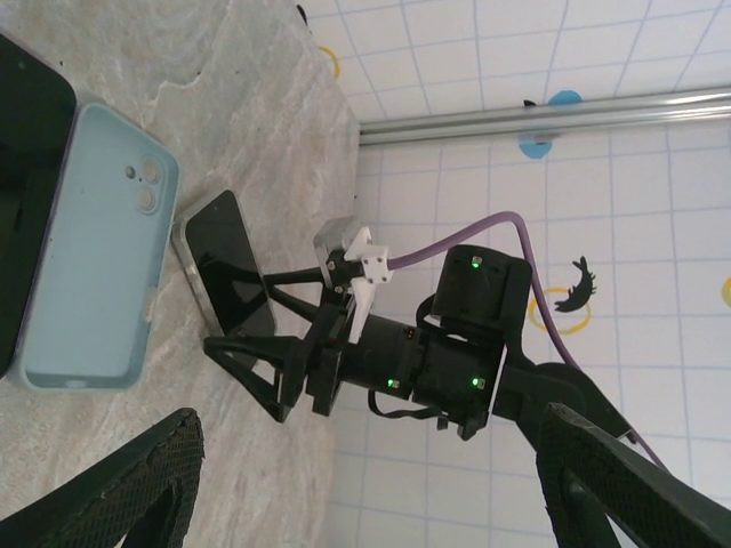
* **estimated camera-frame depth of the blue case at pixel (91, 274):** 0.24 meters.
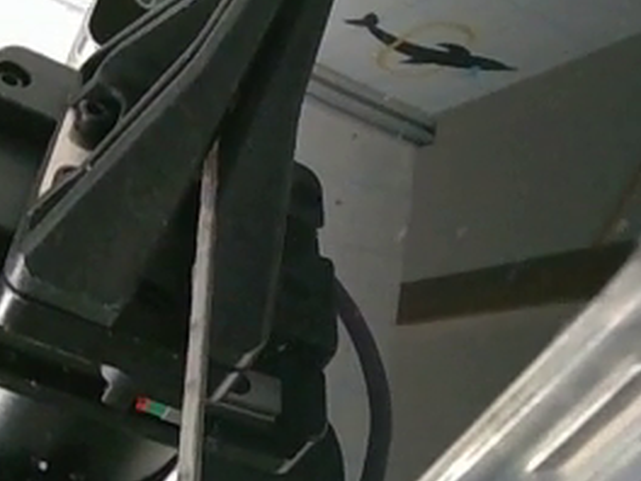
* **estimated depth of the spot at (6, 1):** 0.90 meters.
